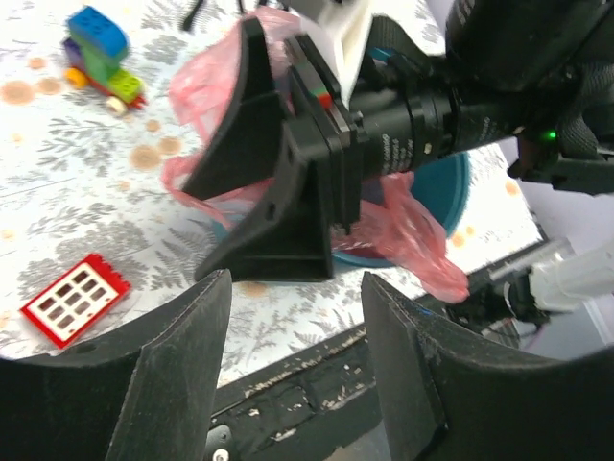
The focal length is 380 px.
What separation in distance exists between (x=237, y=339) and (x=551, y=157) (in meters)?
0.429

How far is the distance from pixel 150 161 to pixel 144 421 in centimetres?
52.6

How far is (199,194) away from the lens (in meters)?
0.255

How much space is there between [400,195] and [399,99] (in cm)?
12.9

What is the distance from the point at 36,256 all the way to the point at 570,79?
53.9cm

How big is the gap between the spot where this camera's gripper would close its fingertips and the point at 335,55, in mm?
93

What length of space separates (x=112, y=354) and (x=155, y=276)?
46.1 cm

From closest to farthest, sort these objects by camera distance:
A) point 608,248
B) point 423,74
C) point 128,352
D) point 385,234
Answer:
point 128,352 < point 423,74 < point 385,234 < point 608,248

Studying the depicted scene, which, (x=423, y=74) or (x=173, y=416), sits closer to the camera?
(x=173, y=416)

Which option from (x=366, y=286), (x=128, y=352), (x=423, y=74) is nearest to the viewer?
(x=128, y=352)

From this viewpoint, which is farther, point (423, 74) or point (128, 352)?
point (423, 74)

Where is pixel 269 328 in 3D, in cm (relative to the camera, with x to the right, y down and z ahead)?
(-4.3, 13.4, 53.4)

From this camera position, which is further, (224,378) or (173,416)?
(224,378)

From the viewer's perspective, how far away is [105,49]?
44.1cm

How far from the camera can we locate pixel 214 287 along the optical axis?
0.404ft

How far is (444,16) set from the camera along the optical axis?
89.7 centimetres

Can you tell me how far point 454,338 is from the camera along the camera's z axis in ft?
0.266

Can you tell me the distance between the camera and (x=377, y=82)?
0.187 m

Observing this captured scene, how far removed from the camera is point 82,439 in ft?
0.178

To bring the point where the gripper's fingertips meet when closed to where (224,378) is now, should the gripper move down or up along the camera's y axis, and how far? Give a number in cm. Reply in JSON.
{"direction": "down", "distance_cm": 17.3}

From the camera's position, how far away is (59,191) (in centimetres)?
48.6

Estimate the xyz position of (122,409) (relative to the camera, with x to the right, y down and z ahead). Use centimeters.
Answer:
(-2.8, 2.8, 5.9)

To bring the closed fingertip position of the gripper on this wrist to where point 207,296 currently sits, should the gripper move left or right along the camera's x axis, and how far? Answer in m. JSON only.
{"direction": "left", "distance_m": 0.026}

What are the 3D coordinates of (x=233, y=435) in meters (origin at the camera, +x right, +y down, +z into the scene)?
(-0.085, 0.259, 0.481)

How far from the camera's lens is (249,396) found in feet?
1.653

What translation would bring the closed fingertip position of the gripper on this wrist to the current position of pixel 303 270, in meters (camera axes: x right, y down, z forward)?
(0.004, 0.003, 0.066)
